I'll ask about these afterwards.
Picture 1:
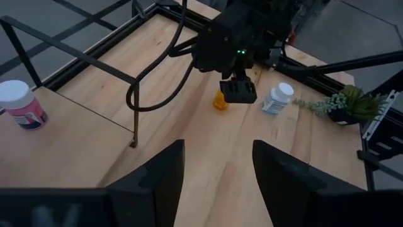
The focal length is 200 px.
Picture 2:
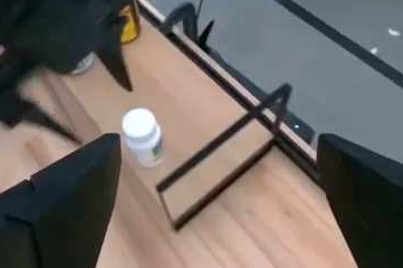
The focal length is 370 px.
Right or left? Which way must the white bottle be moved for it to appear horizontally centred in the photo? right
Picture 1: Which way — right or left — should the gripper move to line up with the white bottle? right
